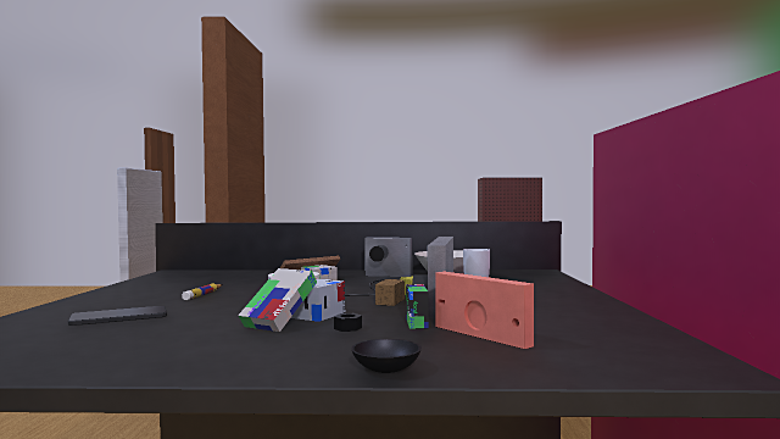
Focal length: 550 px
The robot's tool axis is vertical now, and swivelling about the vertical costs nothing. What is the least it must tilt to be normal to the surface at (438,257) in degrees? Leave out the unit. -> 90
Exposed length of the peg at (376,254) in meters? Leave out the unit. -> 0.04
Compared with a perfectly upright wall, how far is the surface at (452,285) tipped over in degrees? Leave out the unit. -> 0
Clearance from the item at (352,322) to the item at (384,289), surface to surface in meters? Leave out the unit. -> 0.17
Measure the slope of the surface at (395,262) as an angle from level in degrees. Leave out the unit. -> 90
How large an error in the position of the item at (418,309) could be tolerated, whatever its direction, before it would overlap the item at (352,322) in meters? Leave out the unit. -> 0.07
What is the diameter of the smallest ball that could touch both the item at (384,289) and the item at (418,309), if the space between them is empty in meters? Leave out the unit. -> 0.11
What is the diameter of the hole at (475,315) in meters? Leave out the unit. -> 0.04
